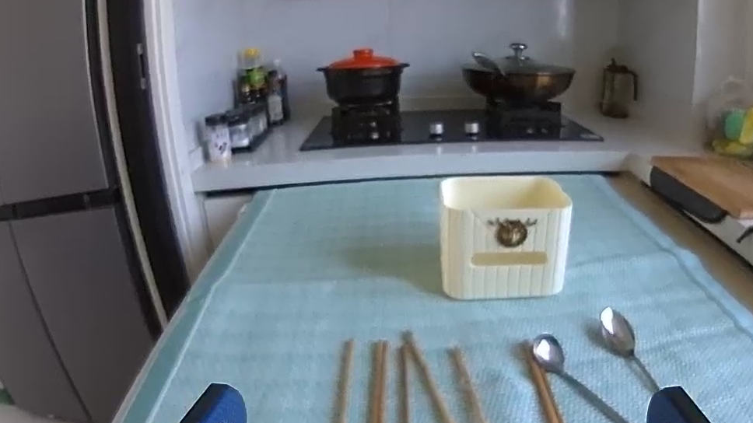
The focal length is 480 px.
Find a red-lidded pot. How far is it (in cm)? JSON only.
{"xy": [362, 76], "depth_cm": 115.7}
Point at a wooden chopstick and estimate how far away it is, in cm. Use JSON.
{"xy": [436, 399], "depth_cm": 45.5}
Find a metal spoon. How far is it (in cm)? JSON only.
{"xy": [548, 354], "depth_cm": 49.5}
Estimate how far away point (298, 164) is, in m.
1.007
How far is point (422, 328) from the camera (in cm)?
56.5
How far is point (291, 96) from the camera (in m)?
1.472
